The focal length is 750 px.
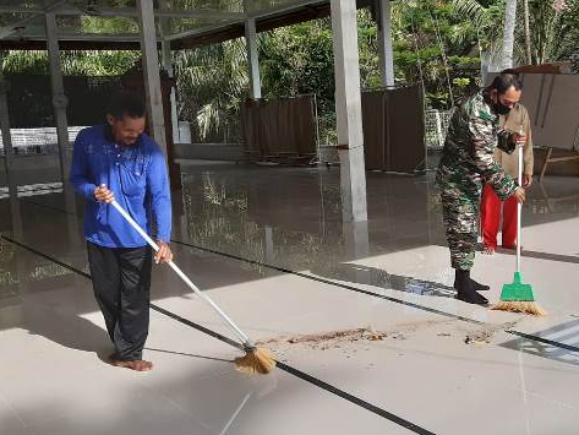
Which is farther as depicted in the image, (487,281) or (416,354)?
(487,281)

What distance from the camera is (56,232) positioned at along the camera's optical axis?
9665mm

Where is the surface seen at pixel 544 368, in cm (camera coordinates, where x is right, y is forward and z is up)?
(127, 364, -75)

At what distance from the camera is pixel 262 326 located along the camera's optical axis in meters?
4.79

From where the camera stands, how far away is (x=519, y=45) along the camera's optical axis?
17.4m

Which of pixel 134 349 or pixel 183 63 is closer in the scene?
pixel 134 349

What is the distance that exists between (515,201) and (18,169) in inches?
706

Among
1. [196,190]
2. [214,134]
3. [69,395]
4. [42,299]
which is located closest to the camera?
[69,395]

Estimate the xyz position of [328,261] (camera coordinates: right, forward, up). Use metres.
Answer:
(0.35, 6.60, -0.39)

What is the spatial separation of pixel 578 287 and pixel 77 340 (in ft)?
11.1

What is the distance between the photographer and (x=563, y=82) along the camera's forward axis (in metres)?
10.2

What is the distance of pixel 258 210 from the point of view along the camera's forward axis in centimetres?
1051

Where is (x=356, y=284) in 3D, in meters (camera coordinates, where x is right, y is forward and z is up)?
(0.52, 5.66, -0.51)

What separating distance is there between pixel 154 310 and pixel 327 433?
8.49ft

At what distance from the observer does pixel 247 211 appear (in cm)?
1047

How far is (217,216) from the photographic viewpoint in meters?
10.1

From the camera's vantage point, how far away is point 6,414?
12.2ft

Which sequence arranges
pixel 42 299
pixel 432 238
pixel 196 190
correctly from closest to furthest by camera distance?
pixel 42 299
pixel 432 238
pixel 196 190

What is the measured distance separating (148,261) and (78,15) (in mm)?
13880

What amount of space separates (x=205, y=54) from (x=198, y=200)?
12.6 metres

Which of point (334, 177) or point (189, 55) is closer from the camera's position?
point (334, 177)

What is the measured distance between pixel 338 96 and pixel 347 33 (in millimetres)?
694

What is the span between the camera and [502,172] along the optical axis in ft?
15.3
